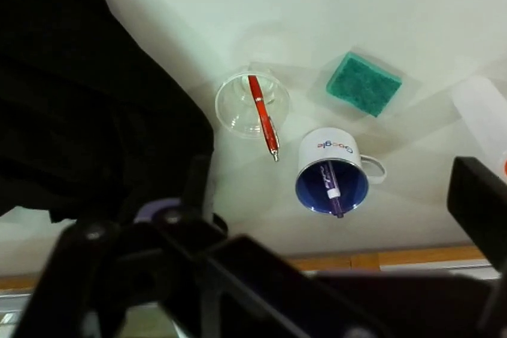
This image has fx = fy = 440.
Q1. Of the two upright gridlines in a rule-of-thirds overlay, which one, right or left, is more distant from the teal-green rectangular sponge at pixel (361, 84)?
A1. left

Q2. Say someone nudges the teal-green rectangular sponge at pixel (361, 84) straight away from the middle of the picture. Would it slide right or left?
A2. right

